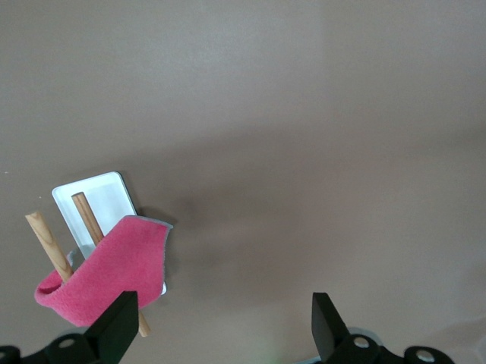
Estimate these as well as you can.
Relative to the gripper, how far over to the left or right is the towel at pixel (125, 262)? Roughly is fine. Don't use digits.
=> six inches to the left
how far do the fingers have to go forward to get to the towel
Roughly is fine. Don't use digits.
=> nine inches
